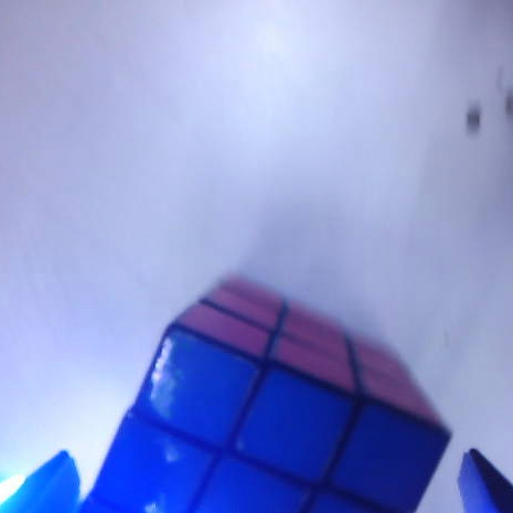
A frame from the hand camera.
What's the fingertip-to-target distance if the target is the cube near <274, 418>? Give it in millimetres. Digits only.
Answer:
9
